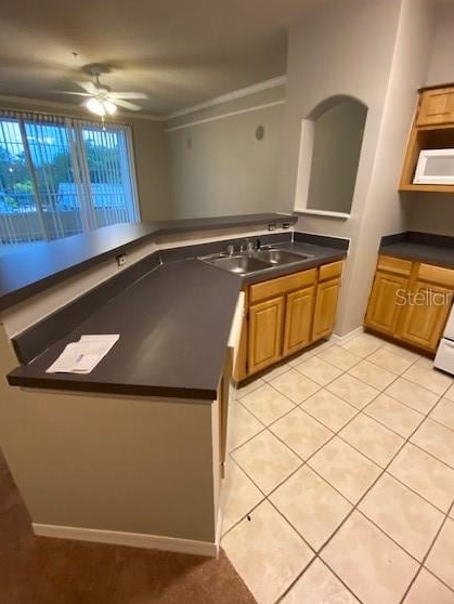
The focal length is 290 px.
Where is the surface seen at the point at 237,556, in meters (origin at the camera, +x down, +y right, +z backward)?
(1.08, 0.05, -1.24)

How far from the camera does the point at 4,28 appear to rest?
2507 millimetres

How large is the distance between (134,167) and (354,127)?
4.32m

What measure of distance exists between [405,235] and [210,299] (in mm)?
2423

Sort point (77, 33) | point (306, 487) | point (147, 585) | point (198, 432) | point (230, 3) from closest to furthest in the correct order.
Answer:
1. point (198, 432)
2. point (147, 585)
3. point (306, 487)
4. point (230, 3)
5. point (77, 33)

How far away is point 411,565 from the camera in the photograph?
1.19 metres

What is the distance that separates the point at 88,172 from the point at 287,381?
5.17 meters

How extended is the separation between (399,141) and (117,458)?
2845 millimetres

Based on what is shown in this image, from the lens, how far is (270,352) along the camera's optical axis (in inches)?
87.7

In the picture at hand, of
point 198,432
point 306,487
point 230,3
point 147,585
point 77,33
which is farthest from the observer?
point 77,33

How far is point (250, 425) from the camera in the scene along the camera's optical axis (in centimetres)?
188

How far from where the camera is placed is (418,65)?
2132 mm

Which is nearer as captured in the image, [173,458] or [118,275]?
[173,458]

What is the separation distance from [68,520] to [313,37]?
3.48 m

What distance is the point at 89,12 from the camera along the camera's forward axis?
225 cm

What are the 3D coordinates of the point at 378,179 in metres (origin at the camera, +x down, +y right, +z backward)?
(-0.99, 1.22, -2.23)

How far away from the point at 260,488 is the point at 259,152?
3933 mm

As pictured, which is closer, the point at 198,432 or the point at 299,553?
the point at 198,432

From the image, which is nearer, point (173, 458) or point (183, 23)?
point (173, 458)

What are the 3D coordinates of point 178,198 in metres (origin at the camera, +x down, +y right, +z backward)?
(-2.23, -1.03, -6.15)

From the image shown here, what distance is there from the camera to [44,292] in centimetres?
105

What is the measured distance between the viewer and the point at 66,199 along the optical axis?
517cm

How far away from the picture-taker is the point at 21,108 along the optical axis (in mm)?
4567
